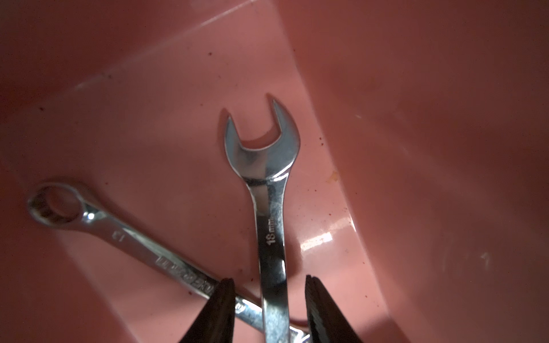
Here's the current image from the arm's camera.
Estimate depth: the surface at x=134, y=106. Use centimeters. approx. 8.2 cm
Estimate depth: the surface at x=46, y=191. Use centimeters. approx. 8.4 cm
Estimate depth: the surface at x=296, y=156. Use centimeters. approx. 9.3 cm
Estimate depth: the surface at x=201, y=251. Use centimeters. approx. 9.7 cm
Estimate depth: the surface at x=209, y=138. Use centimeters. approx. 8.8 cm
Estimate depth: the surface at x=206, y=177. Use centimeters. approx. 9.1 cm
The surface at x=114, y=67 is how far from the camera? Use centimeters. approx. 7.9 cm
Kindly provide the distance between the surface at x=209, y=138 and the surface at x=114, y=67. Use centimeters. approx. 4.6 cm
